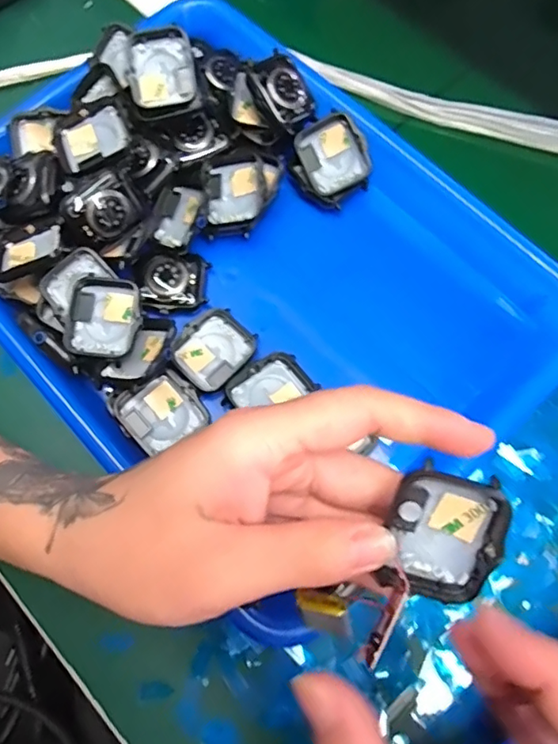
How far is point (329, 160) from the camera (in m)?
0.31
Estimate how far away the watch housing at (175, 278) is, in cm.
30.6
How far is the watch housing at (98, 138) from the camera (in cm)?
29.0
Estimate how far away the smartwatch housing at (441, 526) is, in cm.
18.0
